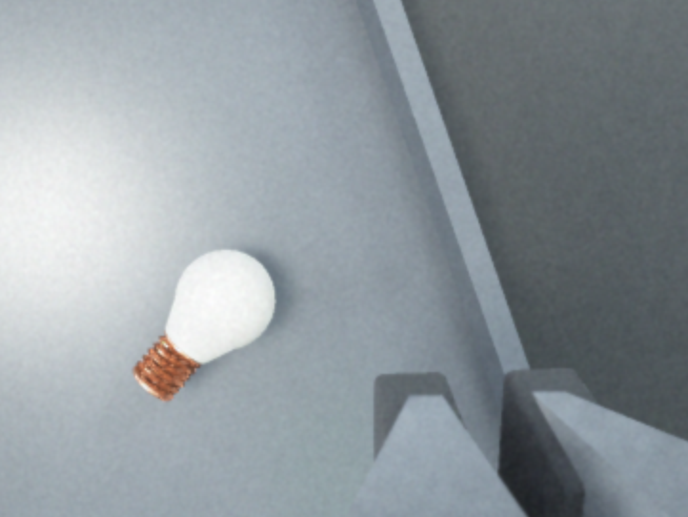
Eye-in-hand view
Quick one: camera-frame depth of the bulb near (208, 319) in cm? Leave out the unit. 16.3
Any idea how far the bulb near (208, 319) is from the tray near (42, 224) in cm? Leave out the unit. 5.1
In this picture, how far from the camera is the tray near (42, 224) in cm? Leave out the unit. 18.0
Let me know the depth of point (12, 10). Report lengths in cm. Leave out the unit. 17.5
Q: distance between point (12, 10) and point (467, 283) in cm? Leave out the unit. 12.6
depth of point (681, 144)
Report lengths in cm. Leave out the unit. 19.6
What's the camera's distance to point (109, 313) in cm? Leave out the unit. 18.3
